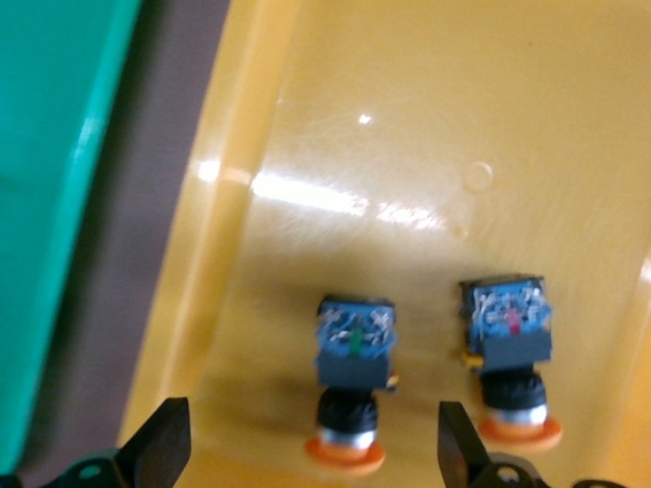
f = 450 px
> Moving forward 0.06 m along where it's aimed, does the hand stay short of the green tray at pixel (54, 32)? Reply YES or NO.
YES.
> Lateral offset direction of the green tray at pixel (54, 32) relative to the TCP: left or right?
Left.
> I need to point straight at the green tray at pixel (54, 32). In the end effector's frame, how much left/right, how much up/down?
0.132 m left; 0.160 m up.
